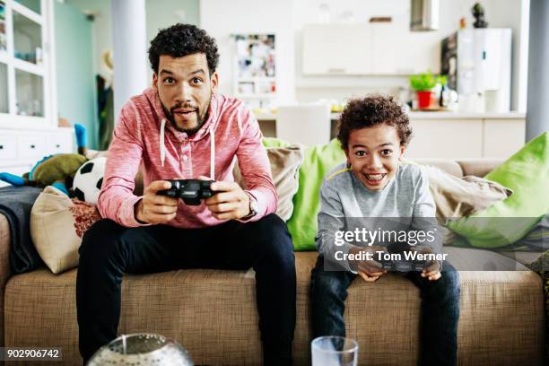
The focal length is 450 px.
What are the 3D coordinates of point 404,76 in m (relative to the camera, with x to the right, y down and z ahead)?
(1.70, -1.40, 5.96)

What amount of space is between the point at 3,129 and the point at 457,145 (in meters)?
3.04

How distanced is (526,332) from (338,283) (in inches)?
21.3

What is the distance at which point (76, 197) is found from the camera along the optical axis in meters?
1.54

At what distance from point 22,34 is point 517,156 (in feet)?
11.2

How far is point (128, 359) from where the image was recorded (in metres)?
0.56

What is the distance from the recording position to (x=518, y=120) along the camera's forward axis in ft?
10.4

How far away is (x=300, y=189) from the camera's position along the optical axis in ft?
5.41

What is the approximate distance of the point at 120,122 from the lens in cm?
130

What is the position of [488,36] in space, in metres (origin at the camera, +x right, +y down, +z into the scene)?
(2.51, -1.72, 5.32)

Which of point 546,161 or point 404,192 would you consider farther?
point 546,161

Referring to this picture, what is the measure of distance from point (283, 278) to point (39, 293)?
679 millimetres

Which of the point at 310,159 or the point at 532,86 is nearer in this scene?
the point at 310,159

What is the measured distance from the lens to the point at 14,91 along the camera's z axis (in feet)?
10.7

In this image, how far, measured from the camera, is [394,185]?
1339 mm

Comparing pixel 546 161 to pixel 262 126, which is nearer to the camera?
pixel 546 161

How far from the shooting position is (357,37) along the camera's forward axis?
5.72 meters

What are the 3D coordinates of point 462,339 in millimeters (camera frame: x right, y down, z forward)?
(506, 421, 1222)

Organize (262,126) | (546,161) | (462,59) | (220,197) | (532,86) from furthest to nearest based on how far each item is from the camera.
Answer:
(462,59)
(262,126)
(532,86)
(546,161)
(220,197)

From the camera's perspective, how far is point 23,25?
11.2 feet

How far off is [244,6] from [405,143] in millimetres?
4860

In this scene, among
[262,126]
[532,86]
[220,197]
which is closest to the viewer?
[220,197]

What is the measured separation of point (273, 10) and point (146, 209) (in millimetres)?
5164
